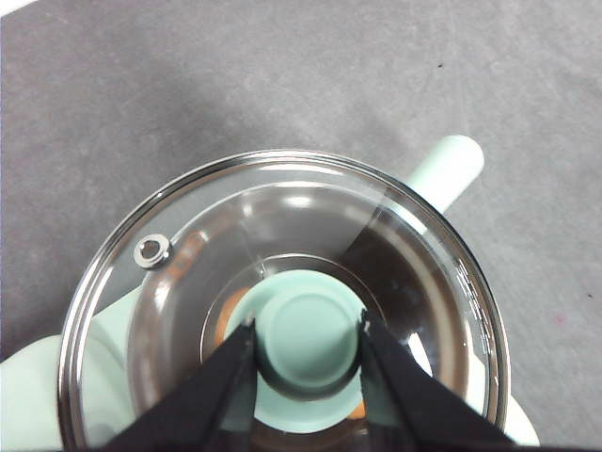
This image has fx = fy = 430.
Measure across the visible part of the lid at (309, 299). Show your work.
Real size: about 15.3 cm
Edge pixels: (73, 299), (492, 299)
Size in pixels = 492 - 73 = 419 px
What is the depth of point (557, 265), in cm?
37.1
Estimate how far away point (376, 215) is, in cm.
17.7
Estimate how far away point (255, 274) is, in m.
0.18
